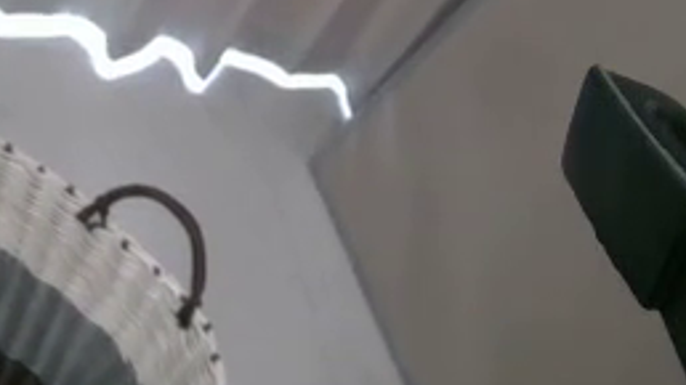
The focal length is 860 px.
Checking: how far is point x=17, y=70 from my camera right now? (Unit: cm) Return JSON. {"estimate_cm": 147}
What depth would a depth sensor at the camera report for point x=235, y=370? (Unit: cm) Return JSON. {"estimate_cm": 137}
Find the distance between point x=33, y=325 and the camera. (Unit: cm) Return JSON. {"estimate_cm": 94}
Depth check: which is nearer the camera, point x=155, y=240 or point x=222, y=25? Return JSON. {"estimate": "point x=155, y=240"}
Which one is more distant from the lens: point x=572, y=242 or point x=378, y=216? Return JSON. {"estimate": "point x=378, y=216"}
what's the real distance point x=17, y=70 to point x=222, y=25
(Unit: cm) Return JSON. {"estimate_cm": 43}
